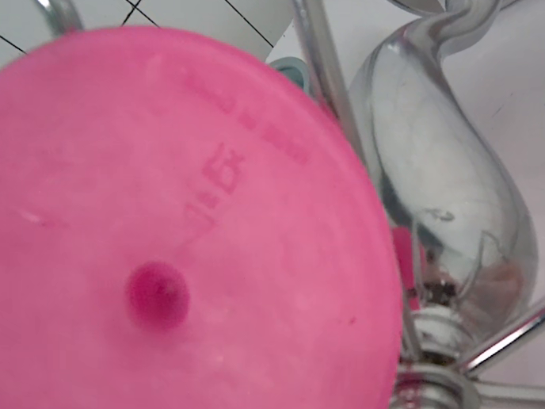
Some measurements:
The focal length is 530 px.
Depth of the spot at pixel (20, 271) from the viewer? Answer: Depth: 8.6 cm.
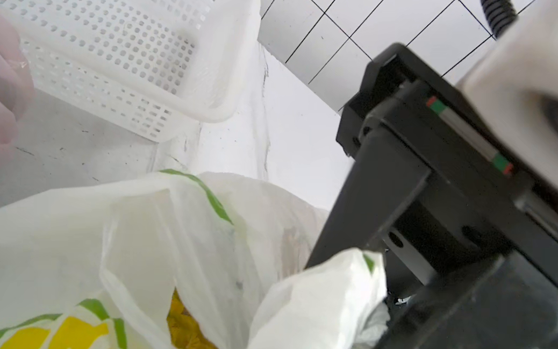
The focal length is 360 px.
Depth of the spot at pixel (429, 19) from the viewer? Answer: Depth: 55.2 cm.
